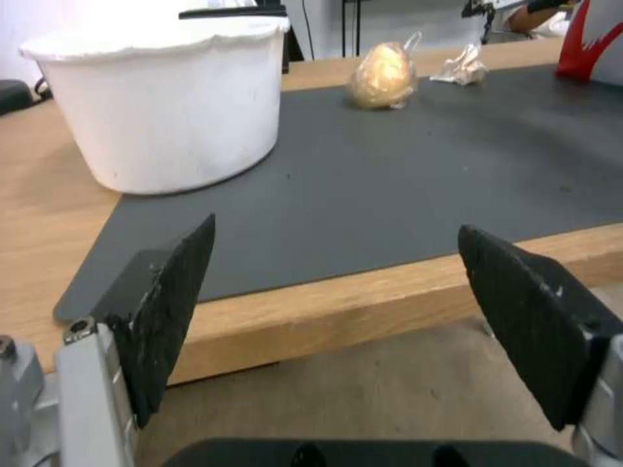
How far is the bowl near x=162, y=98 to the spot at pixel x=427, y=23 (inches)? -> It comes to 133.2 in.
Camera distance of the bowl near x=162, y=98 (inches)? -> Depth: 8.9 in.
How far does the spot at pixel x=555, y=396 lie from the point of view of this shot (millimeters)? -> I'd say 79 mm.
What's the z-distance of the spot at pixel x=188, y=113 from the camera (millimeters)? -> The spot at pixel x=188, y=113 sits about 239 mm away.
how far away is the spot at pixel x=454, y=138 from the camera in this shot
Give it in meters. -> About 0.336 m.
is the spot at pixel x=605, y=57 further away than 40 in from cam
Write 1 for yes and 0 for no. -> 0
